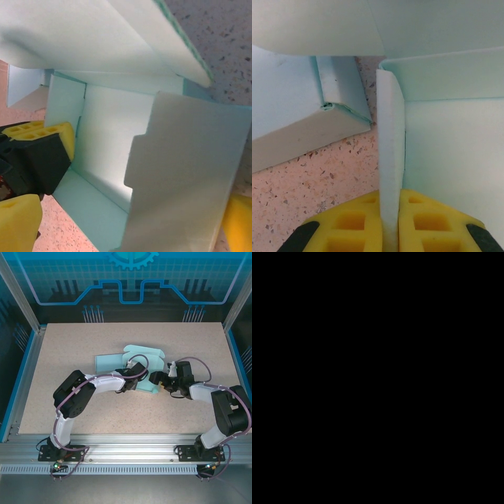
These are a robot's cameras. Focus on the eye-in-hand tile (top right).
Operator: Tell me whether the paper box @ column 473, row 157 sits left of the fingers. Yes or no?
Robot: no
